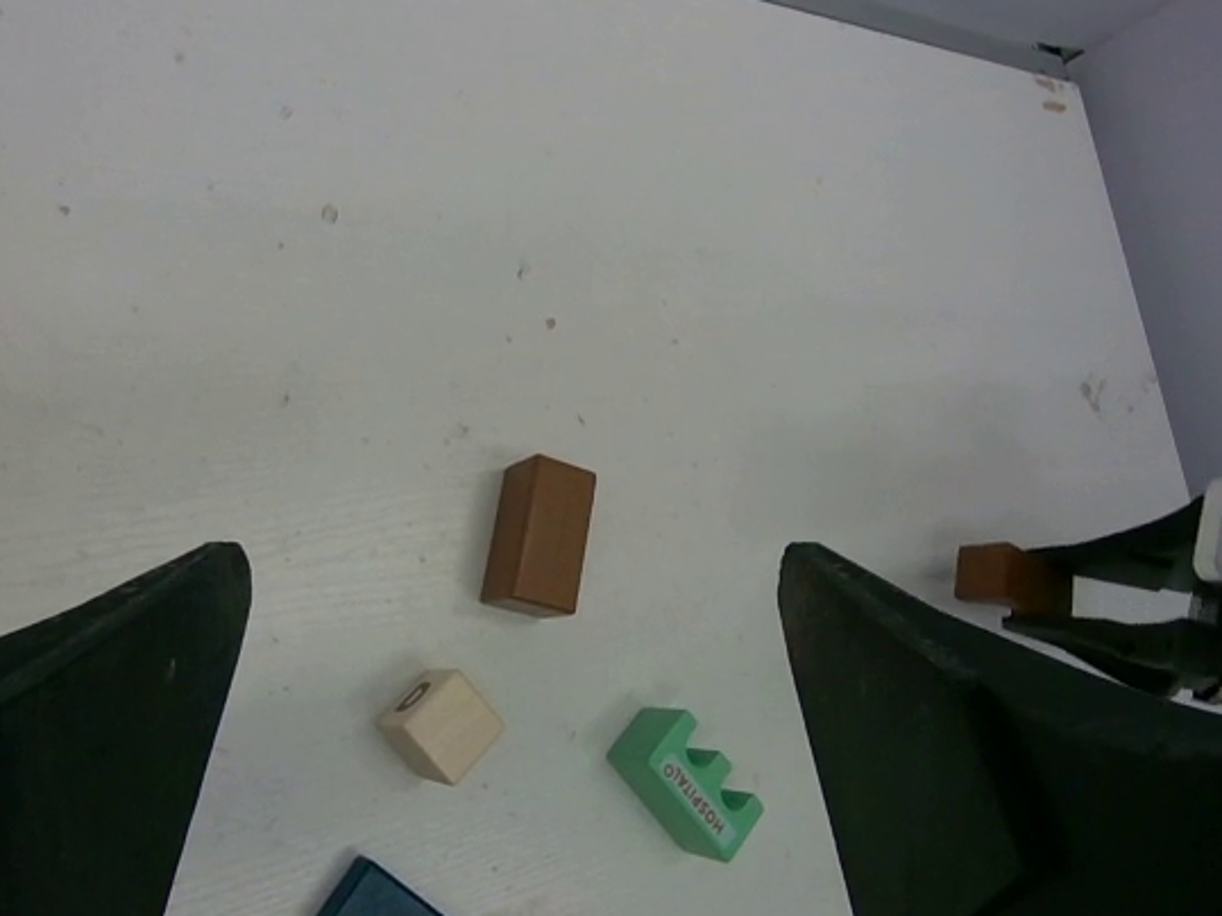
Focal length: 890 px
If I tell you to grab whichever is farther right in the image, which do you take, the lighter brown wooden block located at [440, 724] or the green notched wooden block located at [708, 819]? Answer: the green notched wooden block
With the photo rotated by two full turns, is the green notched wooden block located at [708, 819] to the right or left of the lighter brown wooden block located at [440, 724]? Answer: right
